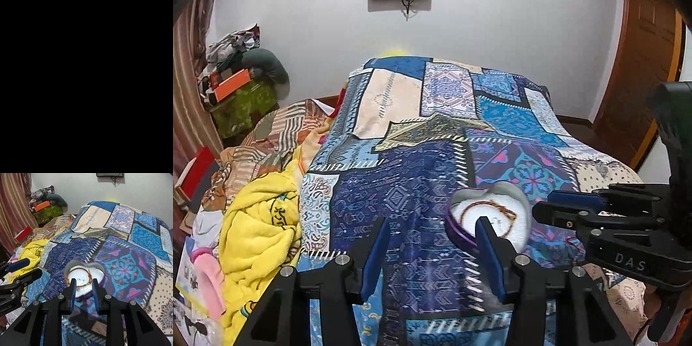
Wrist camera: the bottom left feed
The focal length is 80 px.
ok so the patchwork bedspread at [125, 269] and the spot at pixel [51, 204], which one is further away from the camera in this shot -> spot at pixel [51, 204]
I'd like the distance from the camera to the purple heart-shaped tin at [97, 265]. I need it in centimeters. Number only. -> 20.1
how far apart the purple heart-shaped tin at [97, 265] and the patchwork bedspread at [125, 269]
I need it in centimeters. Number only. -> 8.1
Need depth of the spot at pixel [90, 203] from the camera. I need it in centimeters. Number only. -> 56.2
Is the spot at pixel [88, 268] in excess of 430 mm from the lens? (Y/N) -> N
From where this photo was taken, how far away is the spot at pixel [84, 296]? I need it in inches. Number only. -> 6.6
